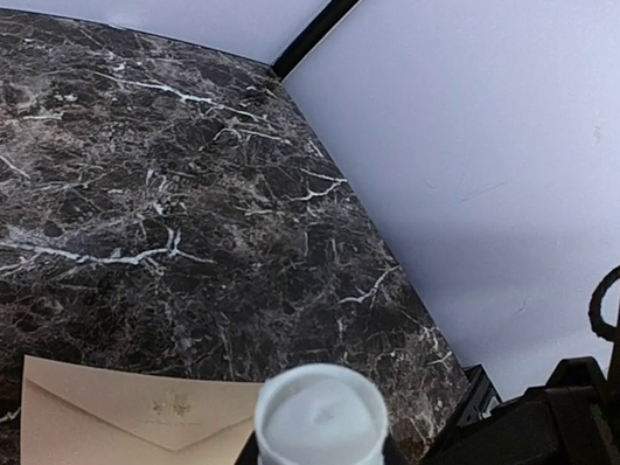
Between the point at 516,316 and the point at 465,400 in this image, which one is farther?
the point at 516,316

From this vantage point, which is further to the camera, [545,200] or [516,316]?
[516,316]

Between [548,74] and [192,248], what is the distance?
590mm

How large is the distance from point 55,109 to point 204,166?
187mm

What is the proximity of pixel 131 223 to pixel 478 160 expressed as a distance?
1.779ft

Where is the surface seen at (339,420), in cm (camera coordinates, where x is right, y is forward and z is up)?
(0.5, 6.0, -3.0)

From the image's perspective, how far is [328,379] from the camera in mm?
65

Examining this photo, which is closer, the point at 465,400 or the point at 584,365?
the point at 584,365

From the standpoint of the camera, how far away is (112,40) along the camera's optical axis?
0.466 meters

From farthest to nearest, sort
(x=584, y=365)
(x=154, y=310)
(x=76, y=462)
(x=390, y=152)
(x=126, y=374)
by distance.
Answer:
(x=390, y=152), (x=154, y=310), (x=126, y=374), (x=76, y=462), (x=584, y=365)

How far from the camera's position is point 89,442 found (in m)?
0.212

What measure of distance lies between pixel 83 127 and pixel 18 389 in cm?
26.6

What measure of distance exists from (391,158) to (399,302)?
0.276 m

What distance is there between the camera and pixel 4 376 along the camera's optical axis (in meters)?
0.197

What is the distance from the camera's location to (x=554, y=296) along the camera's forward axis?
569 mm

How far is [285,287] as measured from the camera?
43.7cm

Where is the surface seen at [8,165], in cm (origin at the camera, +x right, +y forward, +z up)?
(-26.0, 27.5, 5.8)

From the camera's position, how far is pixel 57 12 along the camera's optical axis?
0.433 meters

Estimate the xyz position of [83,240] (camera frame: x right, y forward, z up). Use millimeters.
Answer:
(-188, 298, -6)

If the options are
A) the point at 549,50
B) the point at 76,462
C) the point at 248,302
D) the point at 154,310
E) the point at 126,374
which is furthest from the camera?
the point at 549,50

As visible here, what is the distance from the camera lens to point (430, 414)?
1.573ft

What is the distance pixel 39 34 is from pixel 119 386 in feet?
1.380

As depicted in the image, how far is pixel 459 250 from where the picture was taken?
664 mm
